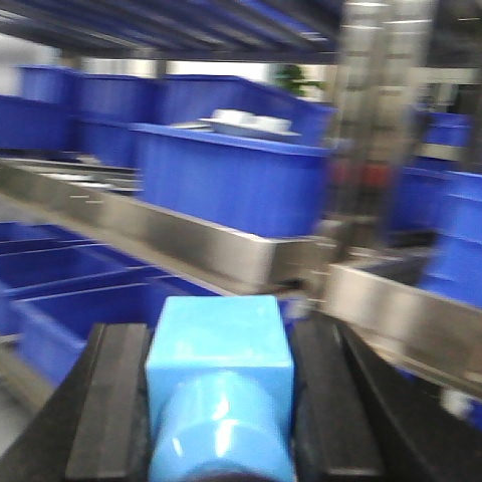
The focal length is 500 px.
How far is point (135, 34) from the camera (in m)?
1.792
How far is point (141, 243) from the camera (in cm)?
92.4
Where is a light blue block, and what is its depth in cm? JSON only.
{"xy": [220, 346], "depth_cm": 10.4}
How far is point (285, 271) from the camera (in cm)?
77.6
